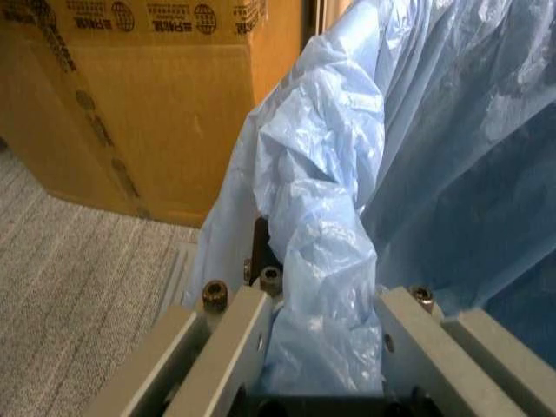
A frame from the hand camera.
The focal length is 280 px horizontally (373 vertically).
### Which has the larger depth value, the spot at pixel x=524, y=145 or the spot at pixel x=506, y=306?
the spot at pixel x=506, y=306

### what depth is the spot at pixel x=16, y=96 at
about 0.444 meters

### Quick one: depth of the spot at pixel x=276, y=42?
about 0.420 meters

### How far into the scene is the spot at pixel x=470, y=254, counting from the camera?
about 0.226 meters

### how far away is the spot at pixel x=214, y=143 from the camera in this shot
about 0.418 meters

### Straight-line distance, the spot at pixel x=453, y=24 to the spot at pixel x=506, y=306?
about 0.168 meters

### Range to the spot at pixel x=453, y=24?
about 0.152 meters

